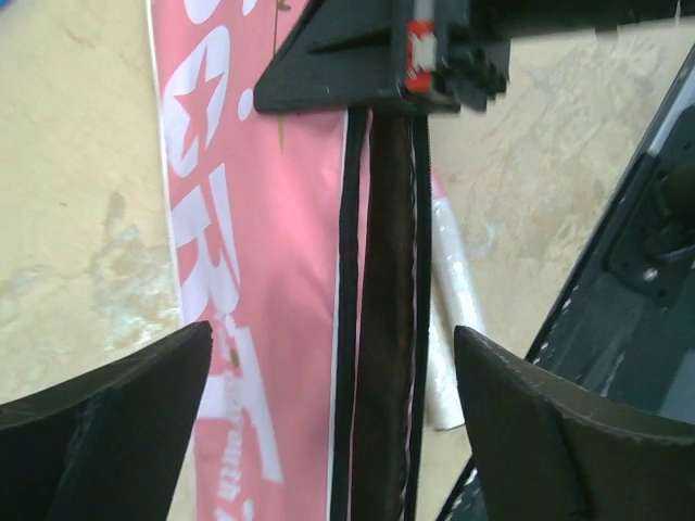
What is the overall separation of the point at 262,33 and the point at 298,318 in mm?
144

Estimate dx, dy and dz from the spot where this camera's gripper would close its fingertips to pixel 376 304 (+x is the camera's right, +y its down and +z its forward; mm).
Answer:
(18, -7, 39)

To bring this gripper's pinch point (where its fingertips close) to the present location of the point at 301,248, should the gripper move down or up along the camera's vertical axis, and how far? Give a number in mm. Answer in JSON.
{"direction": "up", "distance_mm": 32}

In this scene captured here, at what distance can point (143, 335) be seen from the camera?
30.2cm

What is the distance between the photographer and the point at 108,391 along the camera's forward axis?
0.277 ft

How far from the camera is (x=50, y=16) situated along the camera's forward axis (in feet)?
1.082

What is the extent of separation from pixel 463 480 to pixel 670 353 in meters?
0.210

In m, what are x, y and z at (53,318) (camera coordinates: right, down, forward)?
(-0.212, 0.038, 0.295)

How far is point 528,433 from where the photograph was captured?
0.084m

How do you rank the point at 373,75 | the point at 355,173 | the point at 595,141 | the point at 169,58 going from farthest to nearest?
the point at 595,141 > the point at 169,58 > the point at 355,173 > the point at 373,75

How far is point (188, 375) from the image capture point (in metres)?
0.122

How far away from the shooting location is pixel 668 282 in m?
0.365

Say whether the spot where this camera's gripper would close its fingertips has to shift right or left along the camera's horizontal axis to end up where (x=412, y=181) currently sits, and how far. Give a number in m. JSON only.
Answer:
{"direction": "right", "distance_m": 0.034}

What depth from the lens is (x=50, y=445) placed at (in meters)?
0.066

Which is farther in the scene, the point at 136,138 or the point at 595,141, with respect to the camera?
the point at 595,141

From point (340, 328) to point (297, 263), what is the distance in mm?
37

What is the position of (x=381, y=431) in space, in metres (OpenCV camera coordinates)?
(0.012, 0.073, 0.183)

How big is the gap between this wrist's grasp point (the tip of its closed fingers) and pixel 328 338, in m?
0.034

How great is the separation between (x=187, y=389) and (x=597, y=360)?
1.114 ft

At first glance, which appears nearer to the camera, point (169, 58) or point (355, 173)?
point (355, 173)

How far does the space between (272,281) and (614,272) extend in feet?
1.005

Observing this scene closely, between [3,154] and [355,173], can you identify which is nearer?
[355,173]

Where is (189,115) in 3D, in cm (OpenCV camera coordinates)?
(-11.1, -9.9, 28.2)

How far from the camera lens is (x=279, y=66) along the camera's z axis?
7.09 inches

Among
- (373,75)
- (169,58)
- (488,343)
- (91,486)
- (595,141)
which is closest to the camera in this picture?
(91,486)

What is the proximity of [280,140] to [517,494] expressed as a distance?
0.168 metres

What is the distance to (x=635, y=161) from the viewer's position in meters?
0.393
